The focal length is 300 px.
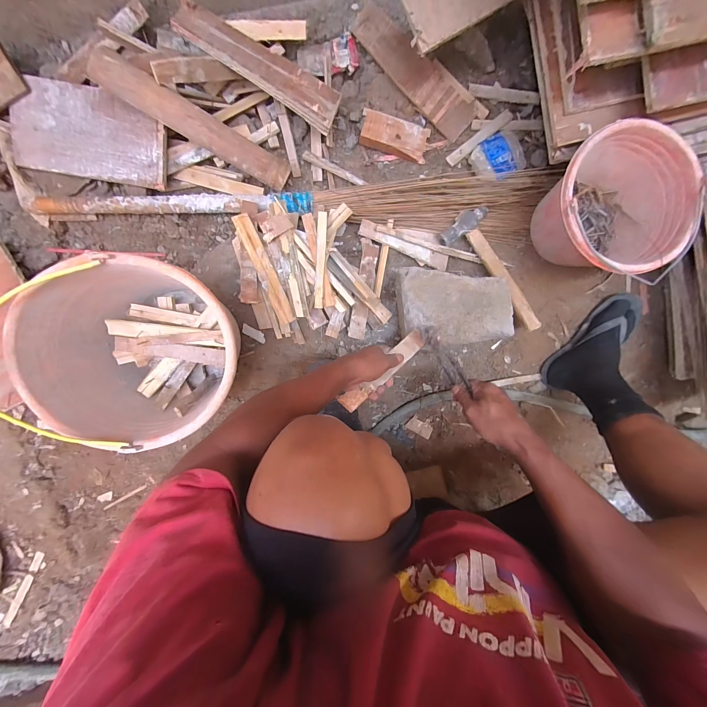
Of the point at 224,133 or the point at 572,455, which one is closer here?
the point at 224,133

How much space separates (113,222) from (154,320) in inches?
11.09

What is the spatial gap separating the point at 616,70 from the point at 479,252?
0.337m

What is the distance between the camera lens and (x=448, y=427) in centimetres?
73.7

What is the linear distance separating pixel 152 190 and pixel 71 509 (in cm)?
74.2

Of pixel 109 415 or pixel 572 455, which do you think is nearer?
pixel 109 415

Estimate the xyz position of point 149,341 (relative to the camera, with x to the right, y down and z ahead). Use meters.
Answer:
(-0.381, -0.022, 0.555)

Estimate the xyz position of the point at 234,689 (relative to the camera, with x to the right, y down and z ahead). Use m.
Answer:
(-0.060, 0.169, 0.149)

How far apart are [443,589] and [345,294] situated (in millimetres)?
479

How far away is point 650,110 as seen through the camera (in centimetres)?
48.5

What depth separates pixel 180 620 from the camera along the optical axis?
0.162 m

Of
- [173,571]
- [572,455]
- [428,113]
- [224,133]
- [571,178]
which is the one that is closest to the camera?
[173,571]

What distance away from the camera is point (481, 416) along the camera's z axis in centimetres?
42.9

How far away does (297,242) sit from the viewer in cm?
59.3

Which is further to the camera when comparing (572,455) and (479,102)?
(572,455)

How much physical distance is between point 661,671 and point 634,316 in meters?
0.687

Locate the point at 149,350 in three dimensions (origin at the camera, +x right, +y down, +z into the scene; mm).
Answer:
(-386, -6, 562)

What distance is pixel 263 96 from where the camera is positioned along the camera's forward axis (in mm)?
633

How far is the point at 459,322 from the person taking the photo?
58.3cm

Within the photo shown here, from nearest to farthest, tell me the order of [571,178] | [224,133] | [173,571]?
[173,571] < [571,178] < [224,133]

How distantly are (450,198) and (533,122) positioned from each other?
10.93 inches

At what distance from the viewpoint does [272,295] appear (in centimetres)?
60.9

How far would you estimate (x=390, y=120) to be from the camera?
0.645 meters
